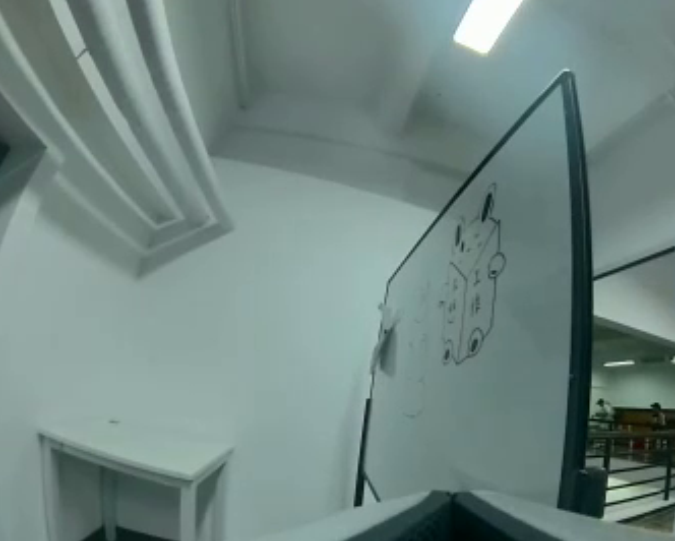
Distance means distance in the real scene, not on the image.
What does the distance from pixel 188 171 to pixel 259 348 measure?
1.050m

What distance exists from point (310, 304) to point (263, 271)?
36.9cm

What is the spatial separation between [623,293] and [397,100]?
2941mm

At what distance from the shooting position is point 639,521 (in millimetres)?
1456

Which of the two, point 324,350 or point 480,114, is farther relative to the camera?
point 480,114

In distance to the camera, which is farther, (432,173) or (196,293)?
(432,173)

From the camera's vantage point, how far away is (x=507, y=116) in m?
2.388

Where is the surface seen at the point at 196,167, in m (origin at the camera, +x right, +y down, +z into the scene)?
(-0.705, -0.512, 1.592)

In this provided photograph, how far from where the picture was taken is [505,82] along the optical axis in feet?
6.978

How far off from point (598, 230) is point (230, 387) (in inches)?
124.96

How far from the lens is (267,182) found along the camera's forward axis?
2.324 meters

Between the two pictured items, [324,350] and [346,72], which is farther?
[346,72]

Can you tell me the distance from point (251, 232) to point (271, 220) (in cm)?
15.5

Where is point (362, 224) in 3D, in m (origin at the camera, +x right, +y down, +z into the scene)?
(0.170, -0.322, 2.227)

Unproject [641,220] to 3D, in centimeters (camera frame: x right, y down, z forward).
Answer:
(232.9, -57.0, 171.4)

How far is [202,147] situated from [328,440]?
1687 mm

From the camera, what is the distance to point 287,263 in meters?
2.106

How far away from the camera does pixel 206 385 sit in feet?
6.002

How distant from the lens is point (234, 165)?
2366 millimetres

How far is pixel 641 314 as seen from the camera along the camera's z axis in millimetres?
2258

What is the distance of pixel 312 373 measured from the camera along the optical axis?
73.22 inches
